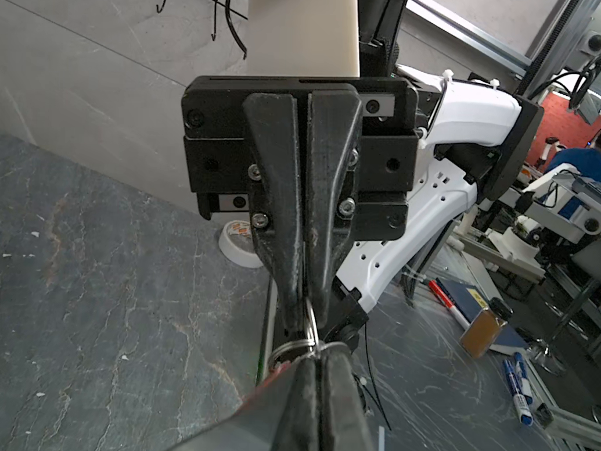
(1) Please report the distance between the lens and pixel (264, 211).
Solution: Close to 16.5 centimeters.
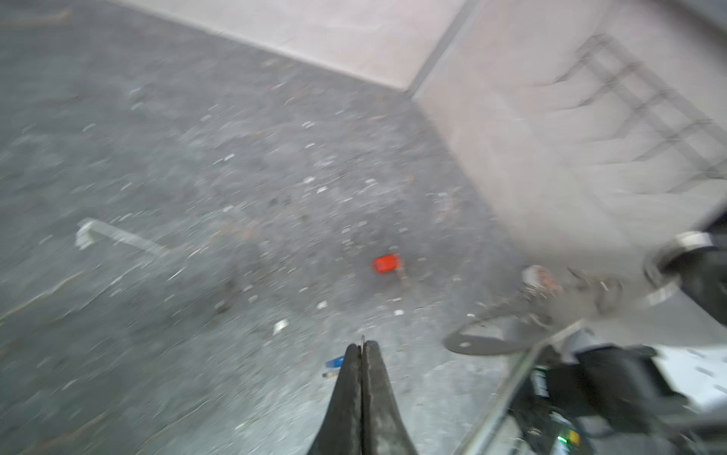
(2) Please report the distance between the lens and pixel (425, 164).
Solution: Close to 63.2 centimeters.
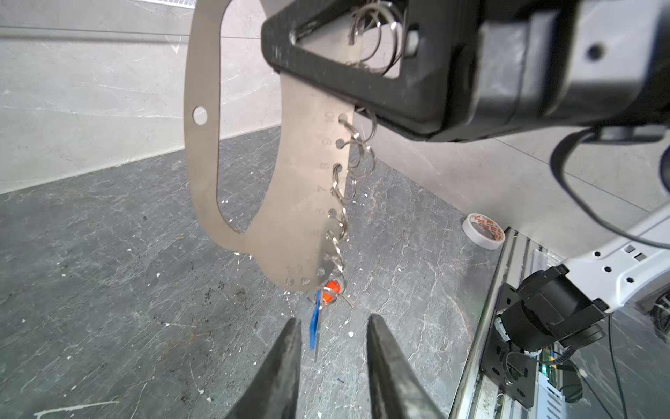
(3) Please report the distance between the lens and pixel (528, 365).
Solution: Close to 36.4 centimeters.
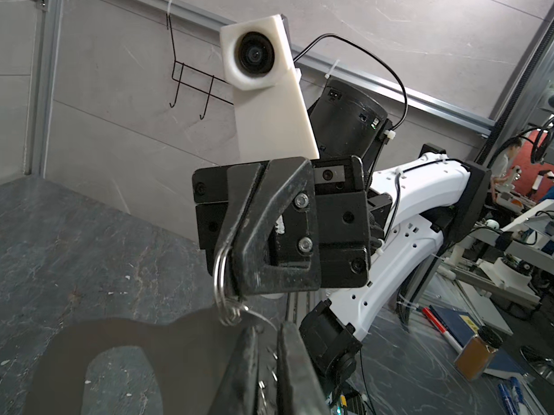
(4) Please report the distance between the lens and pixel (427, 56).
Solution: Close to 61.1 centimeters.
